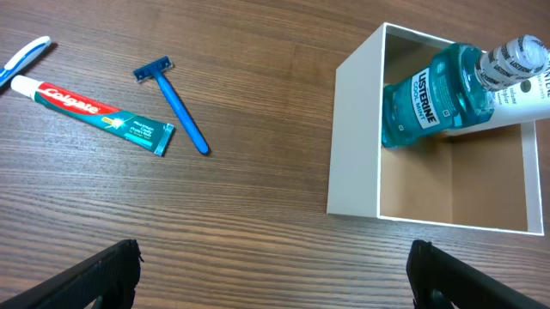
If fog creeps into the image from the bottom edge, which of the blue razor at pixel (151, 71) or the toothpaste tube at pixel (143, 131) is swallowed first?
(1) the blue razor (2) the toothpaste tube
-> 2
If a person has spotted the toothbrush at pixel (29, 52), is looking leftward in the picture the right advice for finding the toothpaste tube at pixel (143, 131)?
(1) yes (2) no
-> 2
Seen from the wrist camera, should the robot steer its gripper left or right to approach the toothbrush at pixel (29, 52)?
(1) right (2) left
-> 2
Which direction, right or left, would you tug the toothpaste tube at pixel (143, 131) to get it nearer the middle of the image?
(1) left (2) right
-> 2
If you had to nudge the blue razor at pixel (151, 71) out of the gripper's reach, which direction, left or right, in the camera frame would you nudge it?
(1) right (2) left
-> 2
